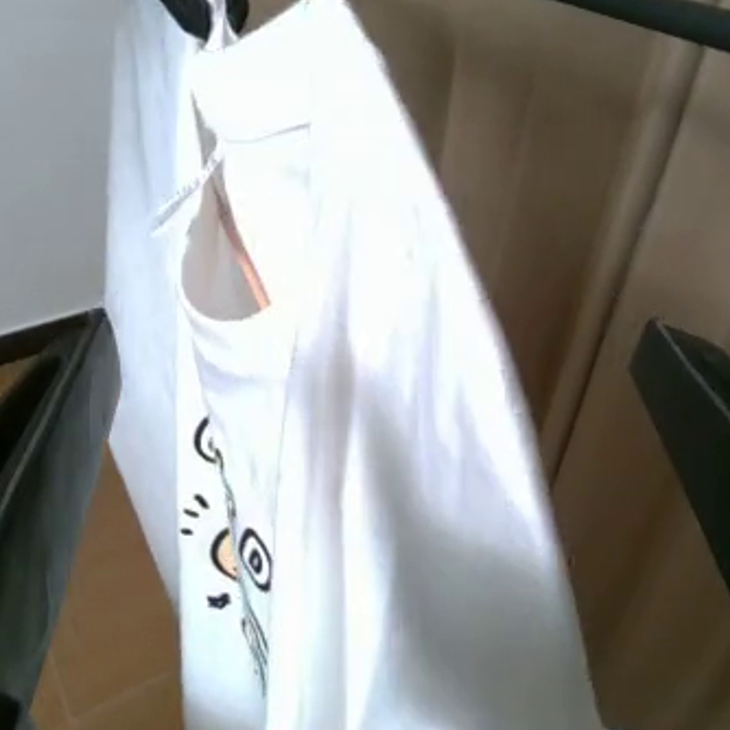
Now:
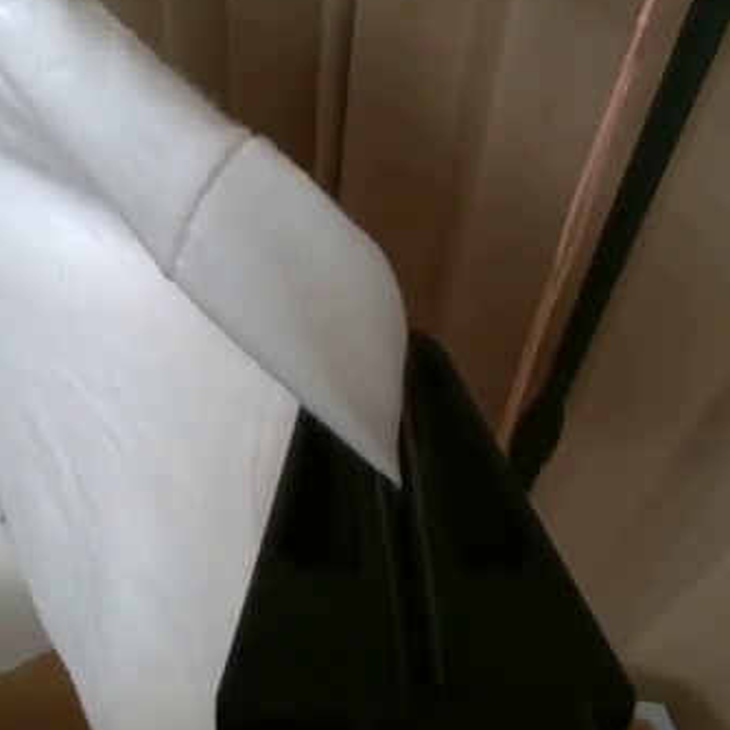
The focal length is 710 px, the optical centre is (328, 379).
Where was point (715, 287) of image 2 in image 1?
out of view
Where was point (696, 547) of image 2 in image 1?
out of view
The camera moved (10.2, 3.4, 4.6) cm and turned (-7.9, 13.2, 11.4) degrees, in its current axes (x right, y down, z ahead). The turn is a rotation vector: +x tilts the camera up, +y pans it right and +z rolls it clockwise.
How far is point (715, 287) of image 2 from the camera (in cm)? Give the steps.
Same point in image 1: out of view, so can't triangulate
Depth ≈ 72.9 cm
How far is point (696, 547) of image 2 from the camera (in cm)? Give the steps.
Same point in image 1: out of view, so can't triangulate
Depth ≈ 92.6 cm
